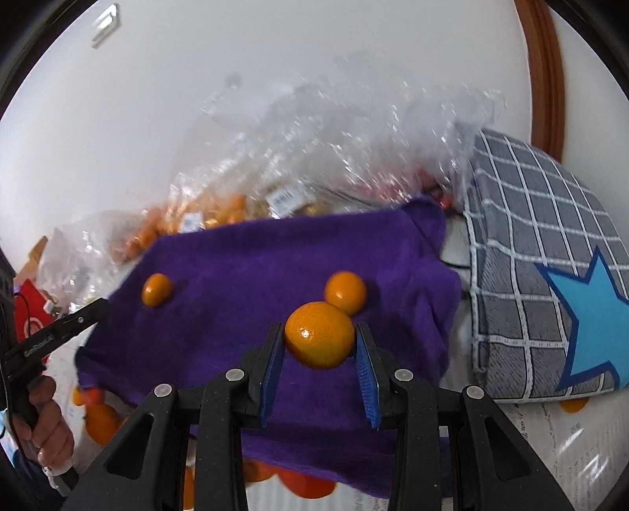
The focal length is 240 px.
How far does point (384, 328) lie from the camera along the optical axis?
165 mm

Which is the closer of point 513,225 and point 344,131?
point 513,225

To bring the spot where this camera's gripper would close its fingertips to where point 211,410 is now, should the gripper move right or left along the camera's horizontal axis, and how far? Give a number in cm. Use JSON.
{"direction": "left", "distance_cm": 3.3}

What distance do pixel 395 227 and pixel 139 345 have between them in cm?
28.8

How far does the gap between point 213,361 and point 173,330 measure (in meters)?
0.068

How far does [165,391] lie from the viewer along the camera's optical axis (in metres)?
0.063

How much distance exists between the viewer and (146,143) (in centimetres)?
34.1

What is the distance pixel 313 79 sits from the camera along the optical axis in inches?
11.41

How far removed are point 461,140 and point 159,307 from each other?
0.361 m

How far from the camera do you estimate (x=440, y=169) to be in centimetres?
20.9

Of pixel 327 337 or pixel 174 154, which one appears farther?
pixel 174 154

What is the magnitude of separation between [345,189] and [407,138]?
0.304 feet

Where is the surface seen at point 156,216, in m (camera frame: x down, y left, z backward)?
(-0.095, 0.305, -0.376)

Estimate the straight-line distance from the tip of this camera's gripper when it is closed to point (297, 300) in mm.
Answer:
80

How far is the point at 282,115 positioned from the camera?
29.7cm

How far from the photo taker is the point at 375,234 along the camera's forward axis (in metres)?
0.222

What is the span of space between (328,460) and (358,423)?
40 millimetres

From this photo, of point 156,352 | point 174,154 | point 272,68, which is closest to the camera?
point 156,352

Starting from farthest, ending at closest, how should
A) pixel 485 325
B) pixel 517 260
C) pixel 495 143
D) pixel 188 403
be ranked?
pixel 495 143 → pixel 517 260 → pixel 485 325 → pixel 188 403

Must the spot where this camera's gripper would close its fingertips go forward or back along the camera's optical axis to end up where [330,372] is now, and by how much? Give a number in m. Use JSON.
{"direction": "forward", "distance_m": 0.024}

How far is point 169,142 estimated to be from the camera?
0.347 m

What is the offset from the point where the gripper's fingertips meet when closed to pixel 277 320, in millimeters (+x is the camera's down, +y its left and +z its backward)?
(7, 35, -66)

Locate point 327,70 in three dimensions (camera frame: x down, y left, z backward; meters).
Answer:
(-0.297, -0.014, -0.279)

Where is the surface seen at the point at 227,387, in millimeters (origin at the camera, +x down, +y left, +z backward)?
(40, 30, -69)

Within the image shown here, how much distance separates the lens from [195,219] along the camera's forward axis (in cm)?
32.1

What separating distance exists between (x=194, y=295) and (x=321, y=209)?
171 mm

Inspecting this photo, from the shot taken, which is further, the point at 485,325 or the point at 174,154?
the point at 174,154
